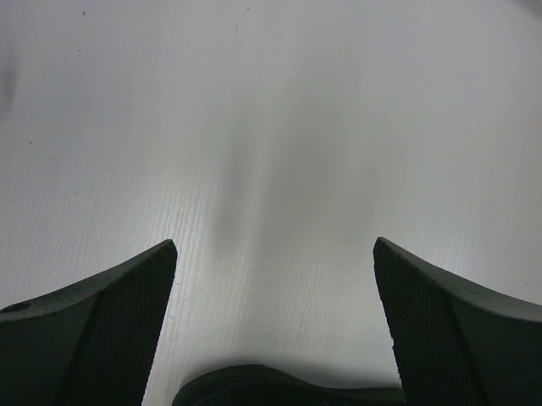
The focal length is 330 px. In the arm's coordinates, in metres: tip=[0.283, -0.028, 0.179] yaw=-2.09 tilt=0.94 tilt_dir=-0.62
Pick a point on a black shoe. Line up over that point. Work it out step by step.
Black shoe: pixel (246, 385)
Where the gripper would land: (250, 232)
Offset right in the picture ≈ -0.005 m
Offset up in the picture ≈ -0.132 m
Picture right, in the arm's axes = (cos(yaw), sin(yaw)) = (cos(-2.09), sin(-2.09)) = (-0.496, -0.868)
Picture up, in the arm's axes = (-sin(yaw), cos(yaw)) = (0.868, -0.496)
Move = offset right × picture right + offset up × picture up = -0.005 × (-0.496, -0.868) + (-0.132) × (0.868, -0.496) = (-0.112, 0.070) m
New position = tip + move = (0.283, -0.028) + (-0.112, 0.070) = (0.171, 0.042) m
Length of the move = √((-0.112)² + 0.070²) = 0.132 m
Already lined up (within 0.02 m)? 0.132 ≥ 0.02, so no
